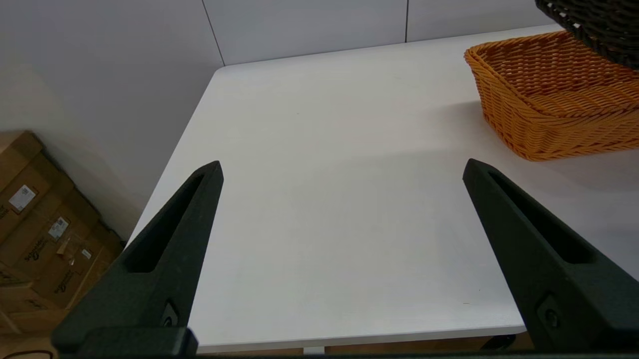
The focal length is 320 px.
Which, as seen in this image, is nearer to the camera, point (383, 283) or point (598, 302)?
point (598, 302)

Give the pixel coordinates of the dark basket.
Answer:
(594, 24)

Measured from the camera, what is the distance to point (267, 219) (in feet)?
1.230

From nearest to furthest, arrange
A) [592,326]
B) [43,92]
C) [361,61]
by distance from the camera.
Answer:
[592,326]
[361,61]
[43,92]

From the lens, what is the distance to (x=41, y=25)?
2.051ft

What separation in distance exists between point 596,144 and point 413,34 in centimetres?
41.7

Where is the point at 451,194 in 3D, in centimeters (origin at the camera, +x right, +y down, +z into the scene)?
(14.8, 1.2, 37.4)

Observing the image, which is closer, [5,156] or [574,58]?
[574,58]

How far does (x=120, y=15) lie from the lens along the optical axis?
2.020 feet

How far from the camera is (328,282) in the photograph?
0.311m

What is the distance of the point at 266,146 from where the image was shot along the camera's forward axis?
47.4cm

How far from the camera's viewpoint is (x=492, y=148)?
1.388 feet

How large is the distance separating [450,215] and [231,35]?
554mm

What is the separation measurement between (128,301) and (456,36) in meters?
0.768

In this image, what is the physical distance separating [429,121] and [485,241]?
0.214m

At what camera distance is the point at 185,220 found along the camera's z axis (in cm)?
8.7

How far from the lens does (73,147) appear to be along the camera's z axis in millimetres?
847

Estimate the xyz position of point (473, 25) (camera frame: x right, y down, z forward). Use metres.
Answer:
(0.307, -0.329, 0.660)

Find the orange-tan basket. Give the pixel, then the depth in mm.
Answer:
(549, 99), 485 mm
